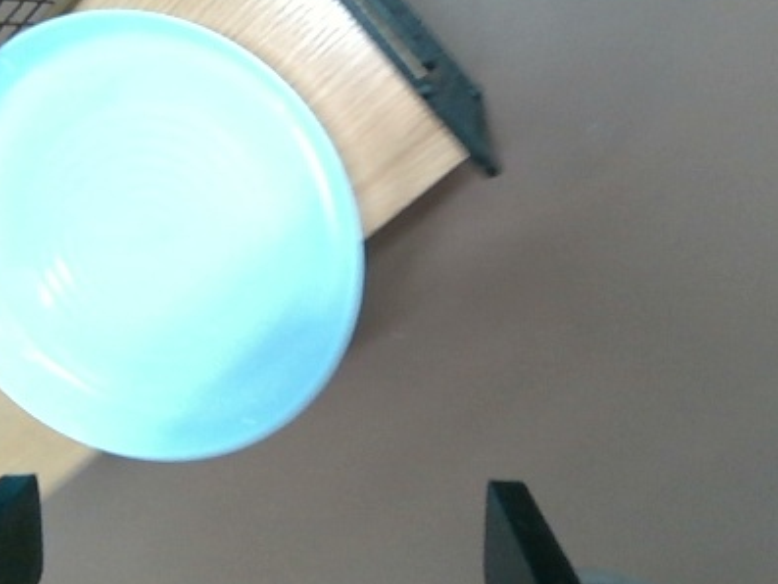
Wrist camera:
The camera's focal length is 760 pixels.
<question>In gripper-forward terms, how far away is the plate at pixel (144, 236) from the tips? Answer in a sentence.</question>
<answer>The plate lies ahead of the gripper tips, along the gripper axis, by 16.4 centimeters.</answer>
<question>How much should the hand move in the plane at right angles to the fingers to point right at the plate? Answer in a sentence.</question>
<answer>For the TCP to aim directly at the plate, the required in-plane correction is 6.2 centimeters left and 3.6 centimeters up.</answer>
